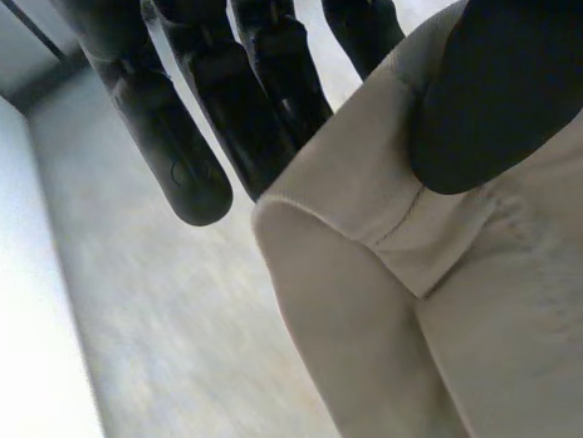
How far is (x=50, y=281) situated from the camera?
0.899 metres

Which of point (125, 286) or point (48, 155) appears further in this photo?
point (48, 155)

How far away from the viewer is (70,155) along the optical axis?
1.147 meters

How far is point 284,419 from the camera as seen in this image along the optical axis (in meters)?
0.623

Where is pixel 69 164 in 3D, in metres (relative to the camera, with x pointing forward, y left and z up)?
(1.130, 0.489, 0.121)

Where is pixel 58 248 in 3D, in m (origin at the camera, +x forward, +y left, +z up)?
(0.994, 0.450, -0.057)

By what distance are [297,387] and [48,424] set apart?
0.330 meters

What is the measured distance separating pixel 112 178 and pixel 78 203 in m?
0.085

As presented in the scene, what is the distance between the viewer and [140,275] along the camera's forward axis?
868mm

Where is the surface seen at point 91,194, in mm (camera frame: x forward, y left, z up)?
(1042, 407, 50)

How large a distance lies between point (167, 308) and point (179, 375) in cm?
11.7

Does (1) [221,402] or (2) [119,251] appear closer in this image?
(1) [221,402]

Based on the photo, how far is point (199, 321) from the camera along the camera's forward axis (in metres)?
0.764

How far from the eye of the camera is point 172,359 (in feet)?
2.450

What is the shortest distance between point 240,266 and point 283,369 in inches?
7.53

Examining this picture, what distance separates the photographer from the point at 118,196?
100.3 cm

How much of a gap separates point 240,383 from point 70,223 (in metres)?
0.546

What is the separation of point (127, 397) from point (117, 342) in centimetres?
9.8

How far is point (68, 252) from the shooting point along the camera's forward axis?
97.5 cm

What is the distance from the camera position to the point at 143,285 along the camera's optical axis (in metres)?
0.852
